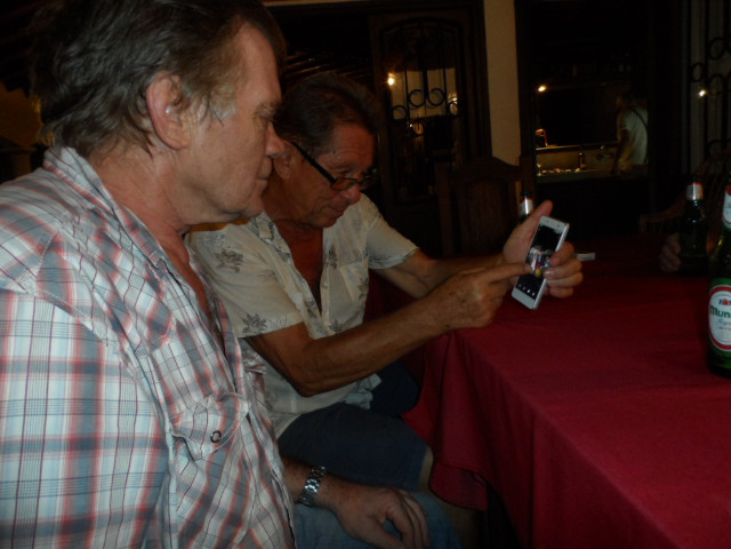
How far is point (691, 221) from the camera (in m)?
1.209
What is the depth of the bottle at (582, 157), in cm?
490.0
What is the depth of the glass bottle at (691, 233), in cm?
124.0
